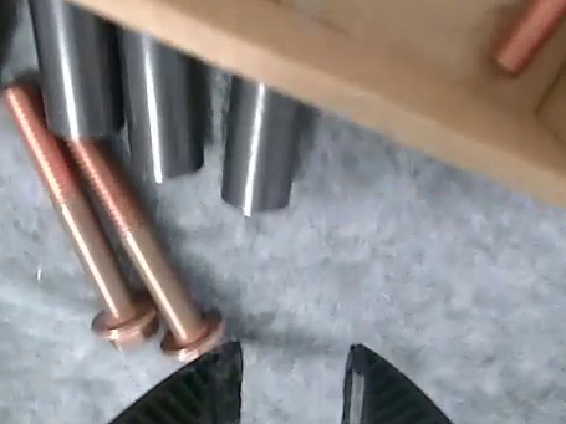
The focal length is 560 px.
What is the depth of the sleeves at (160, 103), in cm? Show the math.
Actual span ~ 2.0 cm
Edges: (125, 107), (207, 99)
Apparent span = sqrt((207 - 125)**2 + (107 - 99)**2) = 82 px
Depth = focal length * actual span / apparent span = 560 * 2.0 / 82 = 13.7 cm
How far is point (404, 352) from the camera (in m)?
0.185
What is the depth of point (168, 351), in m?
0.167
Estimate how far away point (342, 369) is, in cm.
18.8
